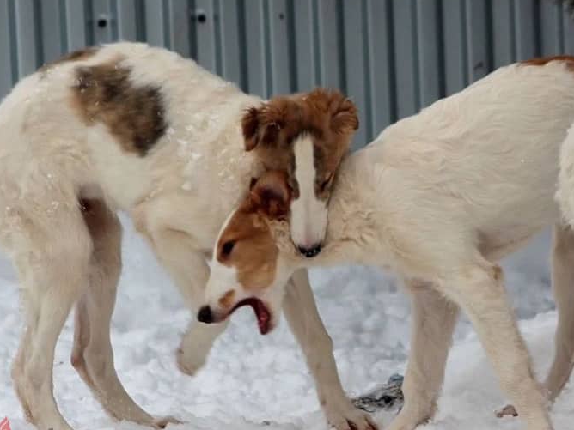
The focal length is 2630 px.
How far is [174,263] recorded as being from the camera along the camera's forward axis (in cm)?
1197

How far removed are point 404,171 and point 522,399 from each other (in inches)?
45.1

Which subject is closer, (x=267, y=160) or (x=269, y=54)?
(x=267, y=160)

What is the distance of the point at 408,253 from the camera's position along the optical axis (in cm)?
1069

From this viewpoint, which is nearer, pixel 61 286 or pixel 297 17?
pixel 61 286

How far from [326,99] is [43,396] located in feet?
6.86

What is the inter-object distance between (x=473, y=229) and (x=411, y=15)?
30.8 ft

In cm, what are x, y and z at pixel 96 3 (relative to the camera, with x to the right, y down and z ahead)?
(-145, -162, 2006)

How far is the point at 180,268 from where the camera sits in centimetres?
1196

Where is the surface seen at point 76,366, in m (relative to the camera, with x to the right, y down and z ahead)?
(-1.06, 0.76, 13.19)

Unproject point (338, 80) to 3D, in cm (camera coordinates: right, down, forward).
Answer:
(40, -104, 2030)

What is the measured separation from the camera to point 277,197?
10.9m

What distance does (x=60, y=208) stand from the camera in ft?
40.1

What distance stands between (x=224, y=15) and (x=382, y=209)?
938cm

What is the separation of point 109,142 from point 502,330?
2.55 meters

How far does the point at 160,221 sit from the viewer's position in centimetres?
1197

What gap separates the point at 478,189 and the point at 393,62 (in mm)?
9423

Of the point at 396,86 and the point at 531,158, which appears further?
the point at 396,86

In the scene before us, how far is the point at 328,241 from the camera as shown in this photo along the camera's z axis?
11.0m

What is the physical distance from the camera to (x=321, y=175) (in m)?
10.9

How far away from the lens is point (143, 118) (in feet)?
40.0
